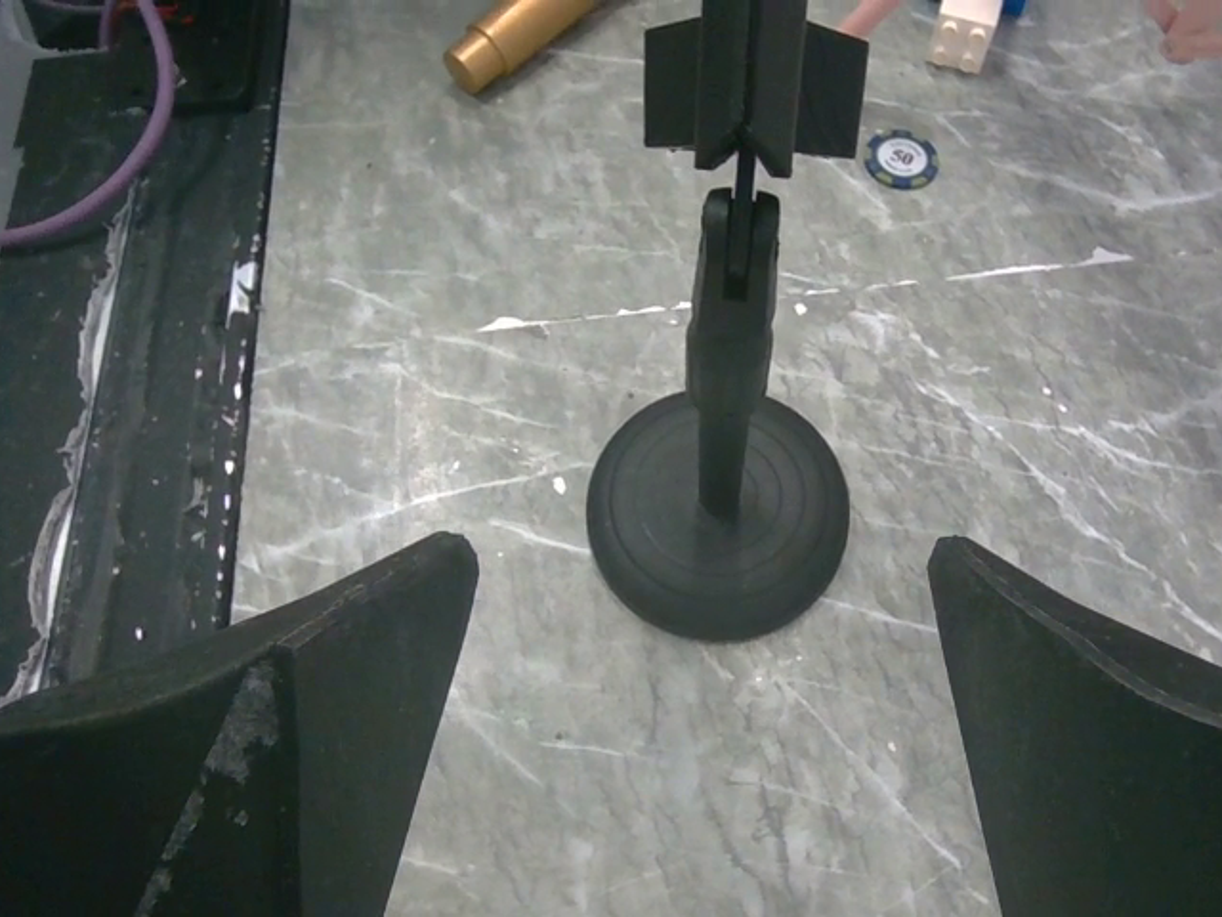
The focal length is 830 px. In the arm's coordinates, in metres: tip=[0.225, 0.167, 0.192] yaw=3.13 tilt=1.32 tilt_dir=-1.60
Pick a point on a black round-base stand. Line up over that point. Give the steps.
Black round-base stand: at (715, 577)
Going straight down, the gripper lands at: (693, 718)
Offset right in the picture ≈ 0.008 m
Offset up in the picture ≈ 0.052 m
Picture right, in the arm's axes = (cos(yaw), sin(yaw)) = (cos(3.13), sin(3.13)) = (-1.000, 0.012)
Picture up, in the arm's axes = (-sin(yaw), cos(yaw)) = (-0.012, -1.000)
Move = offset right × picture right + offset up × picture up = 0.008 × (-1.000, 0.012) + 0.052 × (-0.012, -1.000) = (-0.009, -0.052) m
New position = tip + move = (0.225, 0.167) + (-0.009, -0.052) = (0.216, 0.115) m
Length of the move = √((-0.009)² + (-0.052)²) = 0.053 m
Lined up to begin with (within 0.02 m)? 0.053 ≥ 0.02, so no
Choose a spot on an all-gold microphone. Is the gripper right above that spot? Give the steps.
All-gold microphone: at (501, 56)
Going straight down, the gripper lands at: (693, 718)
Offset right in the picture ≈ -0.109 m
Offset up in the picture ≈ 0.338 m
Picture right, in the arm's axes = (cos(yaw), sin(yaw)) = (cos(3.13), sin(3.13)) = (-1.000, 0.012)
Picture up, in the arm's axes = (-sin(yaw), cos(yaw)) = (-0.012, -1.000)
Move = offset right × picture right + offset up × picture up = -0.109 × (-1.000, 0.012) + 0.338 × (-0.012, -1.000) = (0.105, -0.339) m
New position = tip + move = (0.225, 0.167) + (0.105, -0.339) = (0.330, -0.172) m
Length of the move = √(0.105² + (-0.339)²) = 0.355 m
Lined up (within 0.02 m)? 0.355 ≥ 0.02, so no
